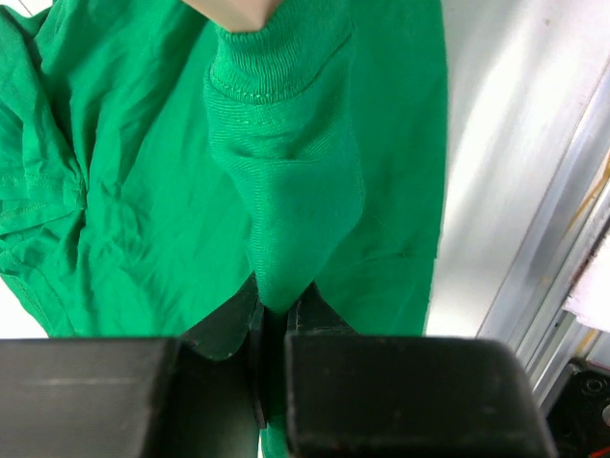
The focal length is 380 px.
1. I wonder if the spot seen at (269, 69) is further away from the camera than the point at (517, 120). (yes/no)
no
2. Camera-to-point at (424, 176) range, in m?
0.235m
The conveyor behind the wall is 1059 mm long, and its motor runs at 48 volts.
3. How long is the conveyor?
1059 mm
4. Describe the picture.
Two dark gripper jaws pinch a piece of green clothing above a pale surface, with a metal rail at the right.
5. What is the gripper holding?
green fabric
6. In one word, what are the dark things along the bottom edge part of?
gripper
